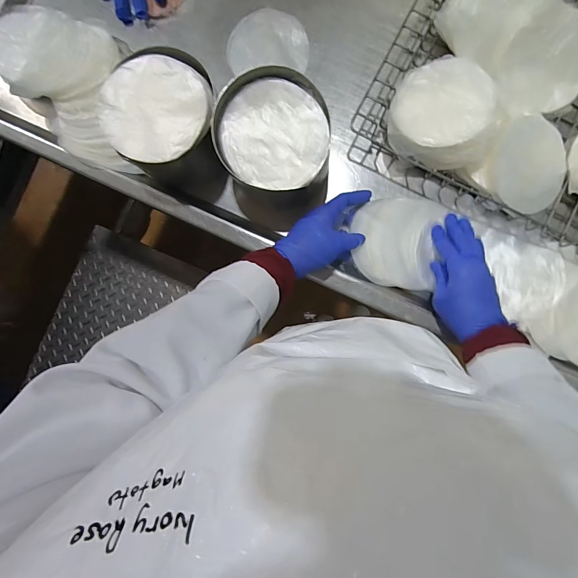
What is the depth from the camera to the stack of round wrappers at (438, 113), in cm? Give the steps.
Edges: (386, 115), (503, 115)
True size across the view ≈ 15.6 cm
Size in pixels = 503 − 386 = 117 px
Focal length ≈ 350 px
Distance from the camera = focal length × true size / size in pixels = 350 × 15.6 / 117 = 46.7 cm
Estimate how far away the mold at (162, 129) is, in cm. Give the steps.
Edges: (169, 47), (169, 188)
True size across the view ≈ 18.5 cm
Size in pixels = 188 − 47 = 141 px
Distance from the camera = focal length × true size / size in pixels = 350 × 18.5 / 141 = 45.9 cm
